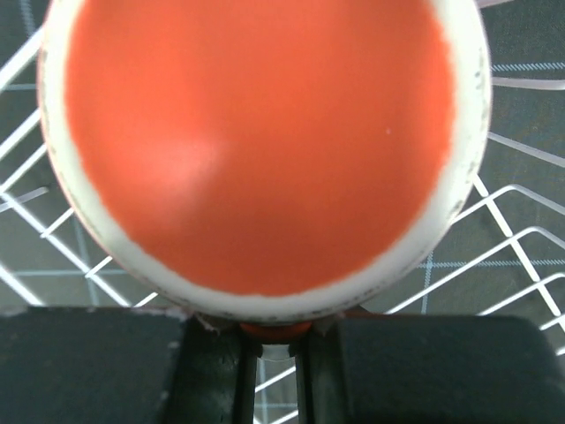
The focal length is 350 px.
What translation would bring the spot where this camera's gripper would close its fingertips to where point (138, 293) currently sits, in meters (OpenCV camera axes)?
(-0.089, 0.033, 0.066)

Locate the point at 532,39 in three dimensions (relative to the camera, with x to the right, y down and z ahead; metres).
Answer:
(0.122, -0.084, 0.168)

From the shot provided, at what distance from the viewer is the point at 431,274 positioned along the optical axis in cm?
20.7

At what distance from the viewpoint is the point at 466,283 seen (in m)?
0.209

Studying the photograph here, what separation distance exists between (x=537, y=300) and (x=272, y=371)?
0.569ft

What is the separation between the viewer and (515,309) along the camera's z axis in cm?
21.3

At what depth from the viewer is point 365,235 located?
44 millimetres

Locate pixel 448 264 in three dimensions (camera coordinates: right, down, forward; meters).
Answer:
(0.098, 0.031, 0.205)

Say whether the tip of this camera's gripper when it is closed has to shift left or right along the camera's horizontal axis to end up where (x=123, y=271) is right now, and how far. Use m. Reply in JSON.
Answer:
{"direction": "left", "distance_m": 0.096}

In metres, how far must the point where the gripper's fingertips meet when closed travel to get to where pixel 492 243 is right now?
0.135

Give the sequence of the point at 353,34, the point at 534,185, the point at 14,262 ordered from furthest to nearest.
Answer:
the point at 14,262 → the point at 534,185 → the point at 353,34

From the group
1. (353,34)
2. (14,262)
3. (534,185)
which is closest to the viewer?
(353,34)

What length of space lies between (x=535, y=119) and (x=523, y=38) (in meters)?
0.041

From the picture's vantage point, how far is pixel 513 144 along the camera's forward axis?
0.182m

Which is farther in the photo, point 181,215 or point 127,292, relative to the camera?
point 127,292

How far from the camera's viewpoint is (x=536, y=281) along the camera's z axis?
199mm

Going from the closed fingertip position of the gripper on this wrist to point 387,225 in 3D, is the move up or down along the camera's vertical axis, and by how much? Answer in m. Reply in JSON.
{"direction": "up", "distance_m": 0.016}

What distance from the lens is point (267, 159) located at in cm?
4.3

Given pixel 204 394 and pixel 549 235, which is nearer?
pixel 204 394

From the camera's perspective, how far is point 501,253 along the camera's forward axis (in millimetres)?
202

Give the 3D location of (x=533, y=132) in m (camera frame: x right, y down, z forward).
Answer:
(0.132, -0.042, 0.181)

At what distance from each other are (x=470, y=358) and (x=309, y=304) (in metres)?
0.023

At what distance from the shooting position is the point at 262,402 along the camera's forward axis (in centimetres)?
24.1

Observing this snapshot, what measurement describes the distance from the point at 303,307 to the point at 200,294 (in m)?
0.015

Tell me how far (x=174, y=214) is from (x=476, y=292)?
0.713 ft

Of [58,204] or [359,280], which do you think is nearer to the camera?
[359,280]
